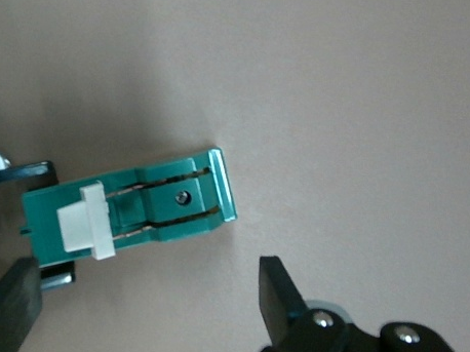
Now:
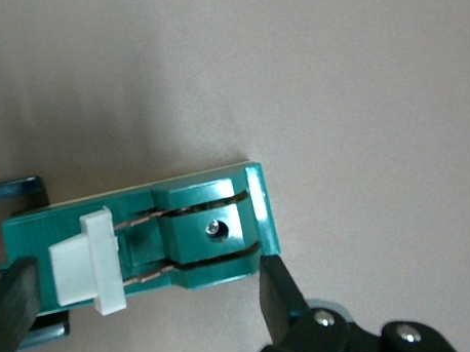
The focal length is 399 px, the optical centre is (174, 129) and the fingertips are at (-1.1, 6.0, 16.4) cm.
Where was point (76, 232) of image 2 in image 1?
[77, 199]
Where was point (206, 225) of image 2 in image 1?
[175, 194]
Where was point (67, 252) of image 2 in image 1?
[70, 213]
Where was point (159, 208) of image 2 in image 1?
[141, 182]
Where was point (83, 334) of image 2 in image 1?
[86, 282]
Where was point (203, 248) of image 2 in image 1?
[172, 211]
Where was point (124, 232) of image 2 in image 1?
[114, 200]
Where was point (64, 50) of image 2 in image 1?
[68, 60]
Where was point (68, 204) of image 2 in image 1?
[72, 182]
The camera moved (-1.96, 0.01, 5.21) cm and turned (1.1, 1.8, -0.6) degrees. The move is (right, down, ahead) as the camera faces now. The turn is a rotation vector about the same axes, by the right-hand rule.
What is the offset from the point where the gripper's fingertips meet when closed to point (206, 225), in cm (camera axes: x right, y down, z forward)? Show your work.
Same point in image 1: (175, 194)
Lens distortion: small
Corrected for the turn = (175, 194) rotated by (-1.1, -1.8, 0.6) degrees = (162, 202)
Parallax in x = 162 - 206 = -44 px
Pixels from centre = 162 - 174 = -12 px
Depth = (focal length * move right - pixels from centre * move ahead) / parallax = (399 * (-1.96) - (-12) * 5.21) / (-44) = (-782.04 - (-62.52)) / (-44) = -719.52 / (-44) = 16.4 cm
Right of the camera = (x - centre x) * depth / focal length = (206 - 174) * 16.4 / 399 = 1.3 cm
Down from the camera = (y - centre y) * depth / focal length = (225 - 129) * 16.4 / 399 = 3.9 cm
From the fingertips = (right, down, depth) - fingertips = (1.3, 3.9, 16.4) - (-1.1, 6.0, 16.4) = (2.4, -2.1, 0.0) cm
If I closed now, would that point be between the fingertips? no
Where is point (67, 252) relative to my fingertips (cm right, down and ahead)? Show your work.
Same point in image 1: (70, 213)
Lens distortion: small
Corrected for the turn = (70, 213) rotated by (-1.1, -1.8, 0.6) degrees = (55, 221)
Parallax in y = 221 - 252 = -31 px
Pixels from centre = 221 - 129 = 92 px
Depth = (focal length * move down - pixels from centre * move ahead) / parallax = (399 * 0.01 - 92 * 5.21) / (-31) = (3.99 - 479.32) / (-31) = -475.33 / (-31) = 15.3 cm
Right of the camera = (x - centre x) * depth / focal length = (67 - 174) * 15.3 / 399 = -4.1 cm
Down from the camera = (y - centre y) * depth / focal length = (252 - 129) * 15.3 / 399 = 4.7 cm
From the fingertips = (right, down, depth) - fingertips = (-4.1, 4.7, 15.3) - (-1.1, 6.0, 16.4) = (-3.0, -1.3, -1.1) cm
If I closed now, would that point be between the fingertips? maybe
